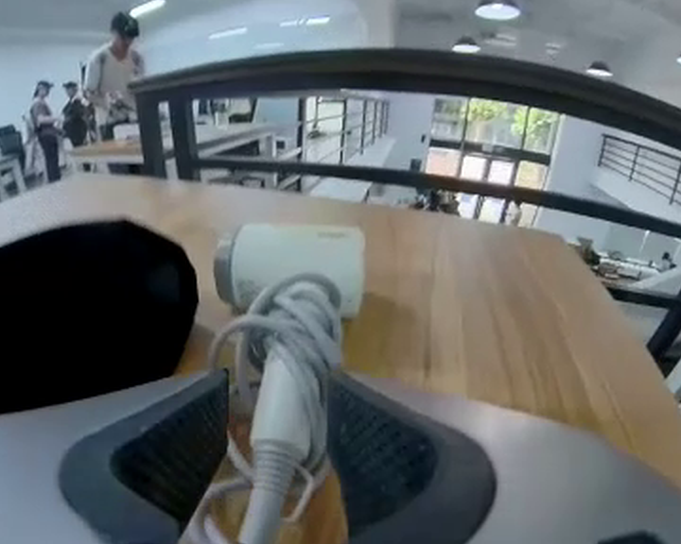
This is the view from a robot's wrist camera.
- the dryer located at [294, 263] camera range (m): 0.206
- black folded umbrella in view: No.
